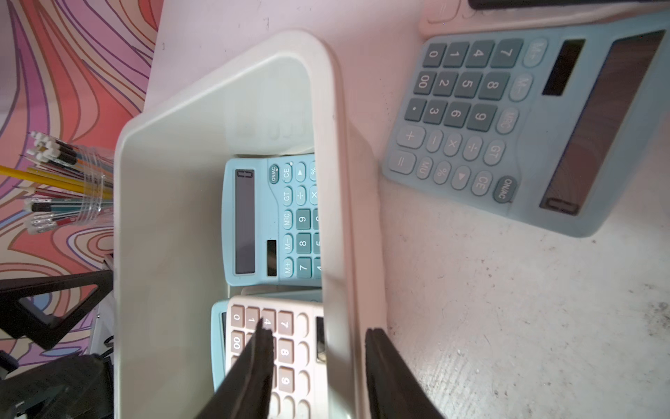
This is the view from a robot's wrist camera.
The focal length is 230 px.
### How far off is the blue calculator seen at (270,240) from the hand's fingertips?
14.4 cm

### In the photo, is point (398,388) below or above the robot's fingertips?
below

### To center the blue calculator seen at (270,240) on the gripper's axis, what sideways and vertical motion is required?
left by 5.3 cm, down by 3.9 cm

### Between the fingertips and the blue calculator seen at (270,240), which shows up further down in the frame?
the fingertips

